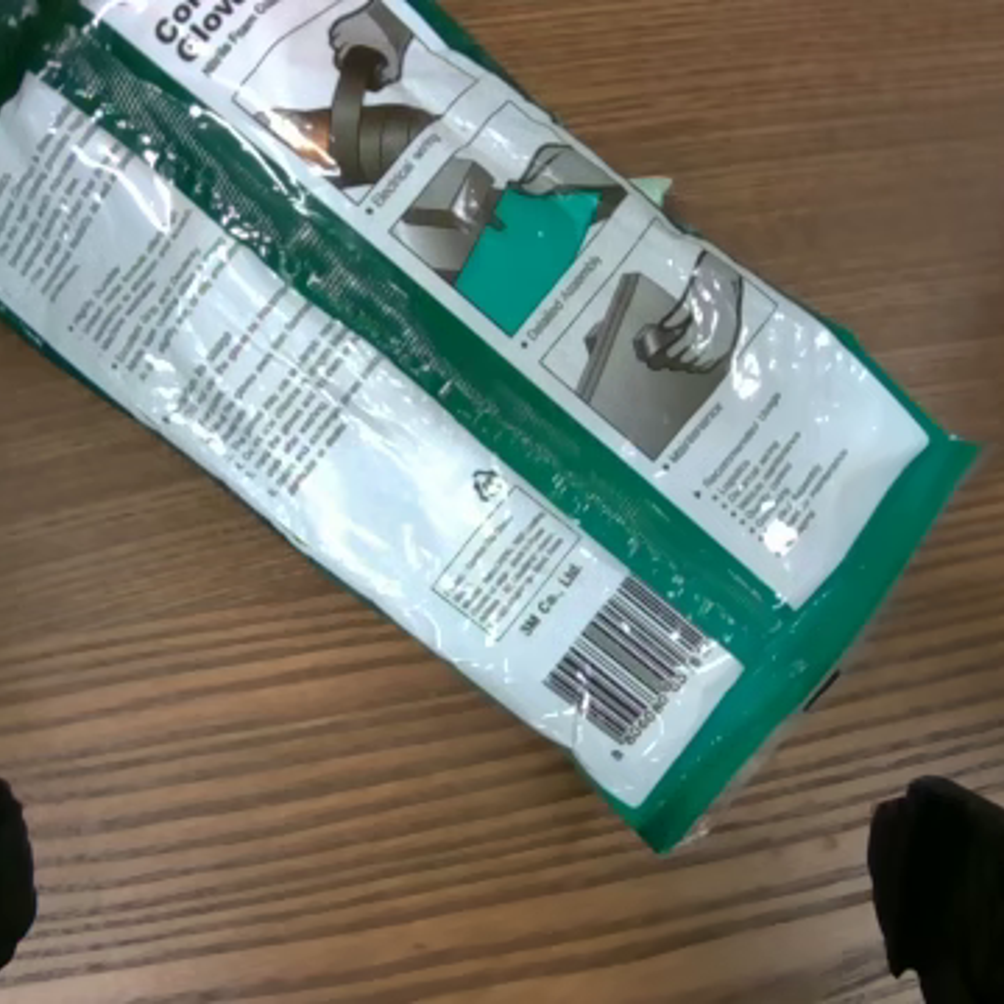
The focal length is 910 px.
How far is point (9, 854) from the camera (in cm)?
9.3
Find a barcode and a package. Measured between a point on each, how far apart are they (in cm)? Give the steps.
Barcode: at (640, 651), depth ≈ 23.2 cm
Package: at (249, 193), depth ≈ 21.3 cm
Offset in the image plane ≈ 14.6 cm
Depth offset = 23.2 − 21.3 = 1.9 cm
Distance = √(offset in the image plane² + depth offset²) = √(14.6² + 1.9²) = 14.7 cm
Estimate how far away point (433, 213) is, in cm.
21.5
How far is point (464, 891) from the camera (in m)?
0.256
